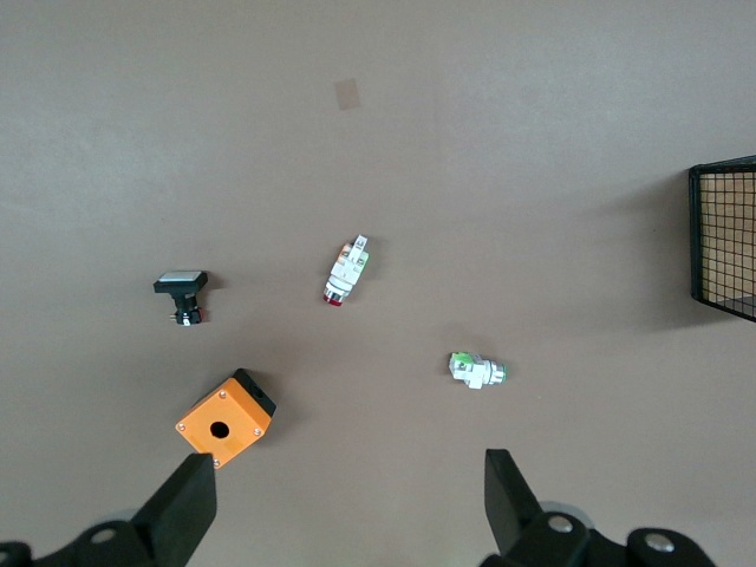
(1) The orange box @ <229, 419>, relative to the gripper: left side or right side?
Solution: Left.
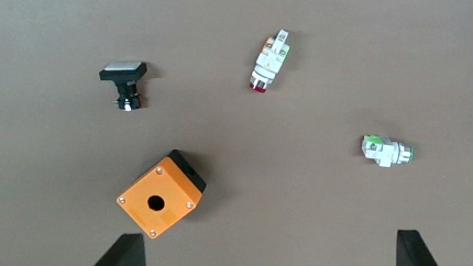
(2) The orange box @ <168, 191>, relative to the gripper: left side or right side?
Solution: Left.
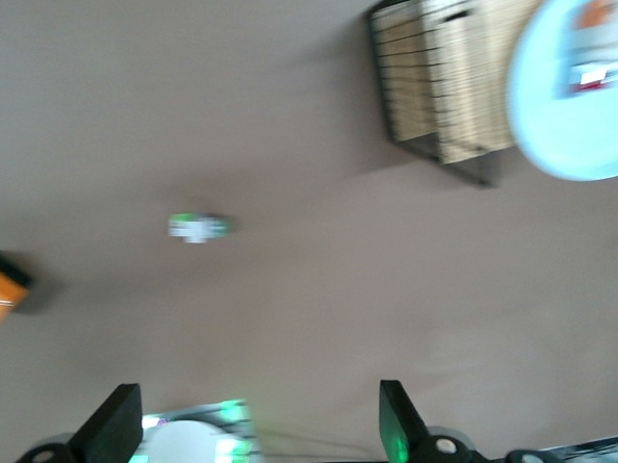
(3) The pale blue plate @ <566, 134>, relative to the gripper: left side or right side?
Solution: Right.
